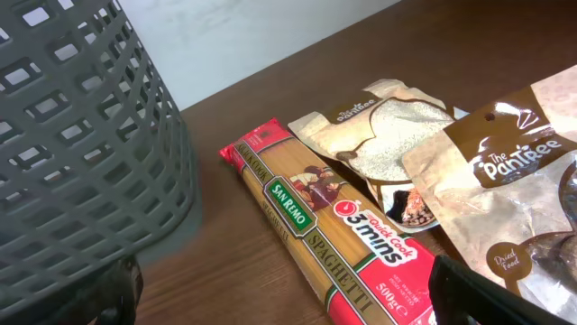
<question>How far off is the point at [410, 100] from whoever took this picture?</question>
<answer>34.8 cm</answer>
<question>Is the point at [503, 281] nearer the camera than the point at [343, 198] is? Reply YES or NO.</question>
<answer>YES</answer>
<question>Does the point at [398, 193] or the point at [413, 86] sit farther from the camera?</question>
<answer>the point at [413, 86]</answer>
